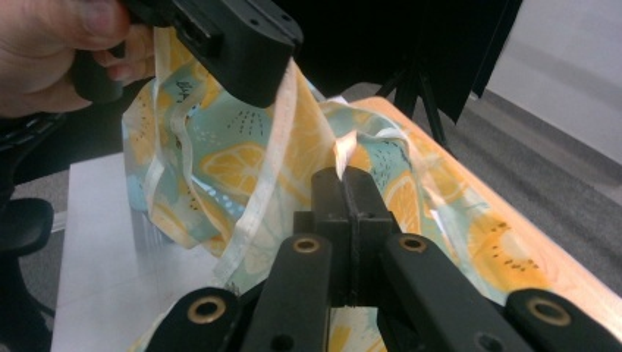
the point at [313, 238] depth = 0.07 metres
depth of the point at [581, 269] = 0.40 metres
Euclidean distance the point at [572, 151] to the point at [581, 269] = 1.35 metres
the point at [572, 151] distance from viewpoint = 1.43 metres
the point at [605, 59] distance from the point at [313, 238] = 1.71 metres
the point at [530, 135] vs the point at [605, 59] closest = the point at [605, 59]
